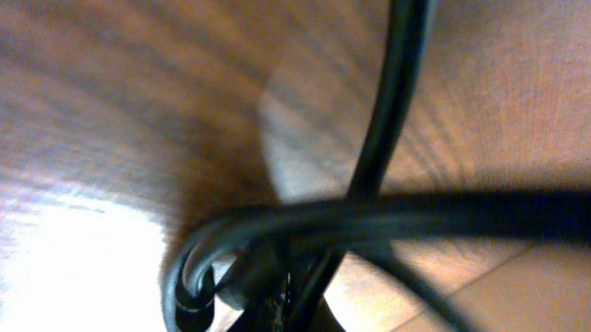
Depth ordering question: point column 273, row 122 in front of point column 558, row 62 relative to the camera? (Y/N)
=> Y.
Work out how far point column 349, row 172 is from point column 200, row 272. In inches, please.
=> Approximately 1.7 inches.
Quick sanity check: point column 200, row 272 more than 5.7 inches out from the camera? (Y/N)
=> N.
Where along the depth axis is point column 349, row 172, counting from the camera? In inches, please.
=> Approximately 3.0 inches.
